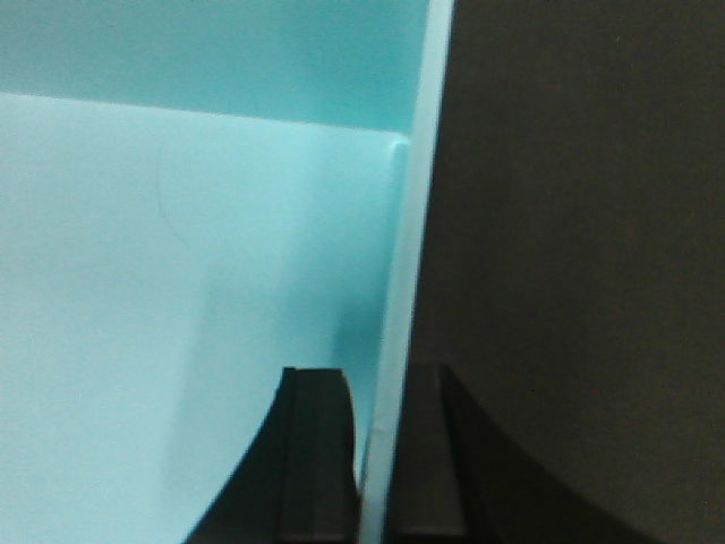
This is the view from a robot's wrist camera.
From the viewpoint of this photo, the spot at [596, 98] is 0.395 m away.
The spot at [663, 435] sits 0.316 m from the camera.
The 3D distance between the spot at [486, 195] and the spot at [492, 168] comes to 0.021 m.
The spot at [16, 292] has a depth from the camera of 0.202 m.
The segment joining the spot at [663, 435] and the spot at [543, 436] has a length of 0.065 m.
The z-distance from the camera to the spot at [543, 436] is 0.322 m.
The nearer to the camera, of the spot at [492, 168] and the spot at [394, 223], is the spot at [394, 223].
